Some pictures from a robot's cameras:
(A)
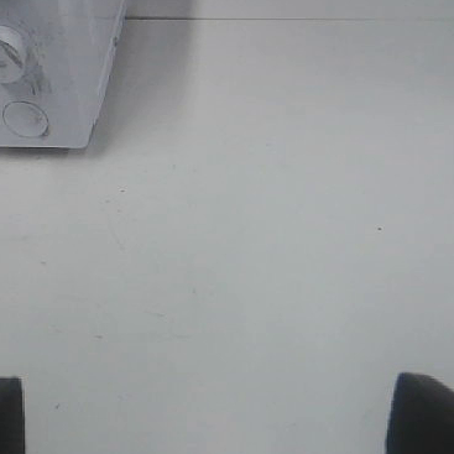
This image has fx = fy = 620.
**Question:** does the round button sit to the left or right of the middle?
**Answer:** Left

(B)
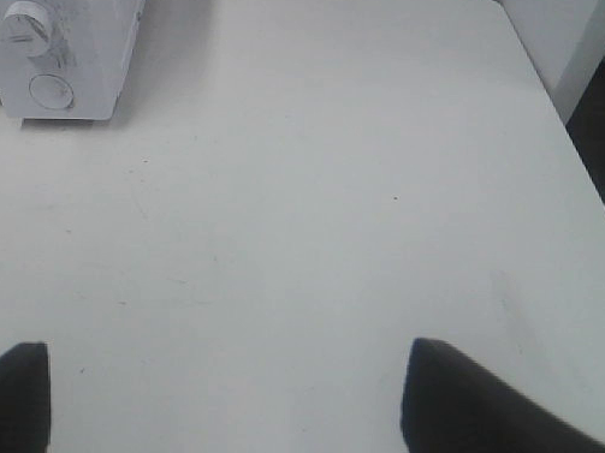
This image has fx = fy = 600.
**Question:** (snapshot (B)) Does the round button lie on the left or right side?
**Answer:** Left

